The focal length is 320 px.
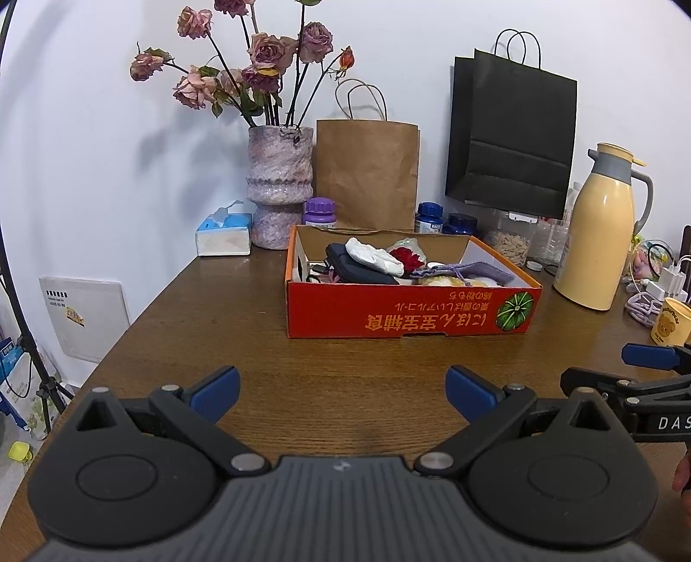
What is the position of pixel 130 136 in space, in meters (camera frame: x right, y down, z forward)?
(-0.523, -0.372, 0.600)

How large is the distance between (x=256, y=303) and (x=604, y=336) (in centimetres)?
54.8

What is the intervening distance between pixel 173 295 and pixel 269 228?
0.785 ft

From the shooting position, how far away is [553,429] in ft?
0.206

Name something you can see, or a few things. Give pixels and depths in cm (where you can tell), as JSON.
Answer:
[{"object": "brown table", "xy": [345, 359], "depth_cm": 33.2}, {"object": "tissue box", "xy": [224, 235], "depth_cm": 55.7}, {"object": "small yellow cup", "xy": [672, 322]}, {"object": "yellow thermos", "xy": [600, 233], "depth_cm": 43.6}]

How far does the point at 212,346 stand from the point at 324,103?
0.535 m

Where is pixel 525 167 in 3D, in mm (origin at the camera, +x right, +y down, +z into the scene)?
(369, -244, 547)

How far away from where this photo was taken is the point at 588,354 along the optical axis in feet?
1.157

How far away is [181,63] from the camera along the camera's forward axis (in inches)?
21.03

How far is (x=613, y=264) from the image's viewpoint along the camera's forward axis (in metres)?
0.439

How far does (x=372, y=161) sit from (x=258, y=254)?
0.281 meters

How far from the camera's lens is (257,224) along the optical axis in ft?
2.009

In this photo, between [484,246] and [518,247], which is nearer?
[484,246]

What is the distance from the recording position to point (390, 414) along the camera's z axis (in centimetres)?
26.5

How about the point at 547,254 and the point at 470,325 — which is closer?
the point at 470,325

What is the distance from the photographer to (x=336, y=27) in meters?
0.519

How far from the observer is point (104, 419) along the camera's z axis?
0.072 m

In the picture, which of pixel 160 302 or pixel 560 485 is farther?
pixel 160 302
